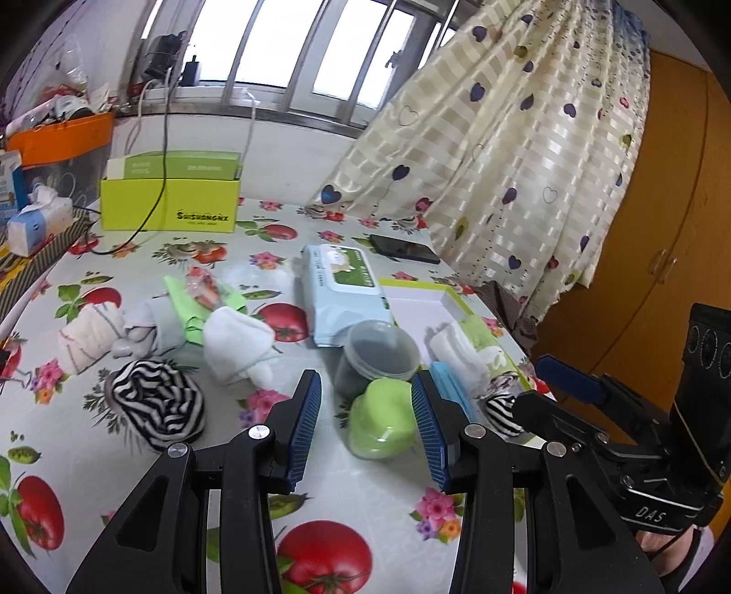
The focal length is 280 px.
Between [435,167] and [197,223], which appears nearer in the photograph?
[197,223]

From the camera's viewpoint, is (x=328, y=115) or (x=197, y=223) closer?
(x=197, y=223)

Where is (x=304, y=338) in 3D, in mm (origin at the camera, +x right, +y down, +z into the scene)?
(-66, 36, 310)

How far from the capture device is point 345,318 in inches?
11.24

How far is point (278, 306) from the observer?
33.9 cm

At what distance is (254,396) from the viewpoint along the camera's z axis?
232 mm

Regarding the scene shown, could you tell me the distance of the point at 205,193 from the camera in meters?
0.383

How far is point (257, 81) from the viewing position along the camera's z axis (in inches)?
20.59

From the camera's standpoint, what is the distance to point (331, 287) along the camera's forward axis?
297mm

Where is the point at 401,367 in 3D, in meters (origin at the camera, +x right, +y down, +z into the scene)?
(0.033, 0.053, 0.239)

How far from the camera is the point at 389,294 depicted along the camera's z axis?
1.387 ft

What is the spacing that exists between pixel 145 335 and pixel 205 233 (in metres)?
0.286

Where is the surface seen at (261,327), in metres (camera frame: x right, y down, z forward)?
(-0.088, 0.018, 0.233)

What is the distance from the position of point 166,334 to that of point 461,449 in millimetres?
252

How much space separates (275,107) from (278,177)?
0.568 feet

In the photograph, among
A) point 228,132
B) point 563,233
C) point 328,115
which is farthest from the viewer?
point 563,233

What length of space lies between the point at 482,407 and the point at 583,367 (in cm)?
86.3

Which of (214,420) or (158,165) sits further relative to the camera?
(158,165)

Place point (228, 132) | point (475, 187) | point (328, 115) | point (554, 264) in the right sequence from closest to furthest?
1. point (228, 132)
2. point (328, 115)
3. point (475, 187)
4. point (554, 264)

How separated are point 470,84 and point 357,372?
2.025ft

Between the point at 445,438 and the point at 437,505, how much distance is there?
0.183 metres

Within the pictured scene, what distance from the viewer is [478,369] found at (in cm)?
28.0

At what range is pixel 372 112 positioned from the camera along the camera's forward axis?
581 millimetres
